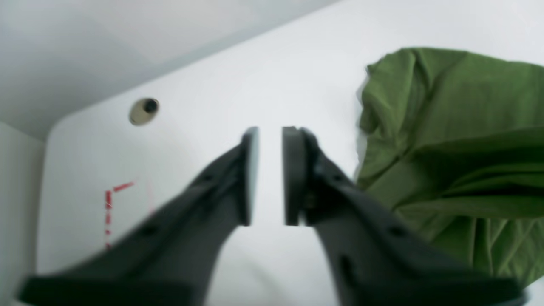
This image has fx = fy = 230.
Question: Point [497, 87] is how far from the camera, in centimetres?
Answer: 30.8 centimetres

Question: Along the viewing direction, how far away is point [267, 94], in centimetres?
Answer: 40.7 centimetres

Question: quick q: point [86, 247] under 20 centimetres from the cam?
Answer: nope

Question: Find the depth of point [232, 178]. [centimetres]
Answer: 8.8 centimetres

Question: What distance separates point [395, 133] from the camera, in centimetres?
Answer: 31.6 centimetres

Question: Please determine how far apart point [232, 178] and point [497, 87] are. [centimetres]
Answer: 39.8 centimetres

